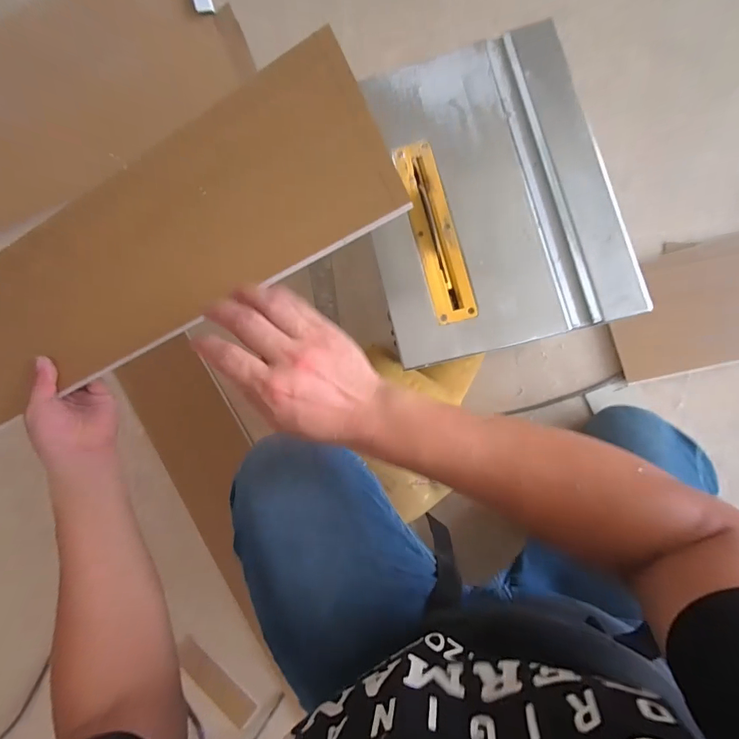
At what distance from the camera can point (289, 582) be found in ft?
1.229

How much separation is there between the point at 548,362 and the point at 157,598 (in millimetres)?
698

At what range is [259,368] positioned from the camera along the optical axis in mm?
282

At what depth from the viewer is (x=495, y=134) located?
495 millimetres

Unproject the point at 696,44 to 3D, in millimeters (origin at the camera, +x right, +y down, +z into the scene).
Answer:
(579, -578, 690)

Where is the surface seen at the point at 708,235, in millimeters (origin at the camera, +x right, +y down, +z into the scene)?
(614, -246, 733)

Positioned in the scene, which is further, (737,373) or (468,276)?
(737,373)

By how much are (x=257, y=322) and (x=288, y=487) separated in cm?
16.7

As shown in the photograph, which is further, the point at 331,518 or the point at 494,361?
the point at 494,361

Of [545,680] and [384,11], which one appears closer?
[545,680]

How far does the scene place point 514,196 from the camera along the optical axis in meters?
0.489

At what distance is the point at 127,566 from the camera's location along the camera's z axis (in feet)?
1.292

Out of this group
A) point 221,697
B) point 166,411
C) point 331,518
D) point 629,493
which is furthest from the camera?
point 221,697

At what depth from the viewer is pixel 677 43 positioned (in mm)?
692

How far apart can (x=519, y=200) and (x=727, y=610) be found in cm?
42.8

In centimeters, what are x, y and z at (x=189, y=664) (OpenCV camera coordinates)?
(-35.1, 56.8, 78.4)

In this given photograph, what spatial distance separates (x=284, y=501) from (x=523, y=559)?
1.190ft

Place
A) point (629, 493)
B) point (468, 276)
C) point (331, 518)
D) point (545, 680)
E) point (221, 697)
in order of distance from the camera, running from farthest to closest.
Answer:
point (221, 697) → point (468, 276) → point (331, 518) → point (629, 493) → point (545, 680)

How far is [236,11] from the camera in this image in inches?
33.33

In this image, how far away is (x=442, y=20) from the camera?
80.7 cm

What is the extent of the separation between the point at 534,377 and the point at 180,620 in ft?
2.769

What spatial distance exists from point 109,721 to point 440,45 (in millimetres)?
1155

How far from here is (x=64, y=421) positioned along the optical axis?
41.6 cm
